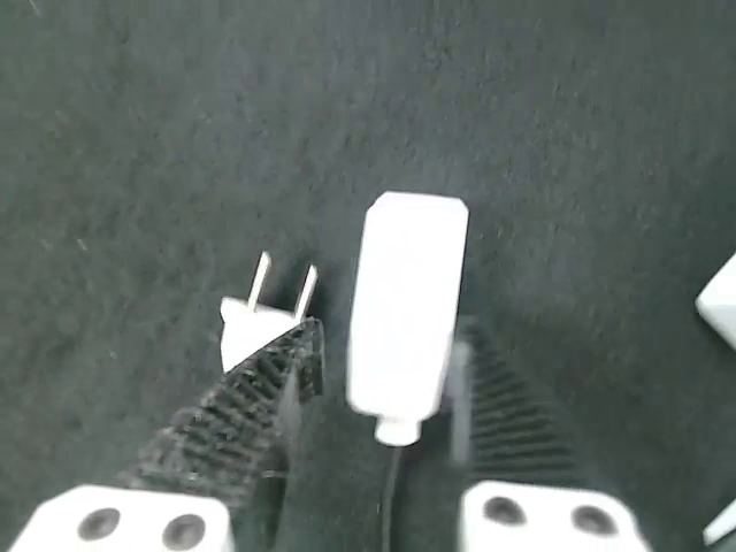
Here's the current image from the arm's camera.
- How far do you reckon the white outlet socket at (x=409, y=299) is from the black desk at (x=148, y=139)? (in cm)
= 9.0
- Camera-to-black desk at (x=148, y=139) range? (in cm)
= 15.1
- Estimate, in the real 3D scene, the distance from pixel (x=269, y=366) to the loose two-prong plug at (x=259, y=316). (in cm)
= 2.6
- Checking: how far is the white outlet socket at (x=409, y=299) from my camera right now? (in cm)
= 12.4
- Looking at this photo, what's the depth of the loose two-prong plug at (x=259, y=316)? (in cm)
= 13.6
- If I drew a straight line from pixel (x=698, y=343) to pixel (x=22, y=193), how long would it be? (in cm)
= 19.6
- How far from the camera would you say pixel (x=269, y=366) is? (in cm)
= 11.3
